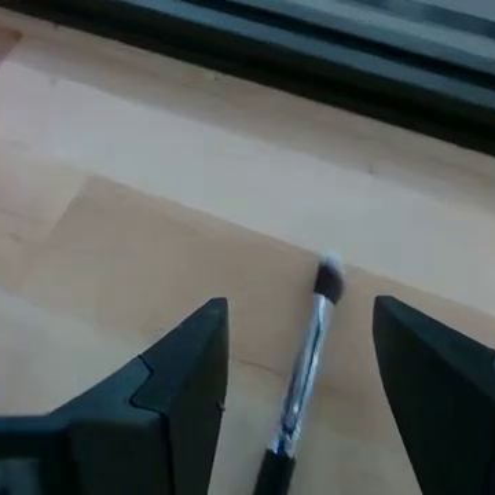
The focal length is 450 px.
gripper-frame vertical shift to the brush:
0.033 metres down
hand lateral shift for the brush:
0.008 metres left
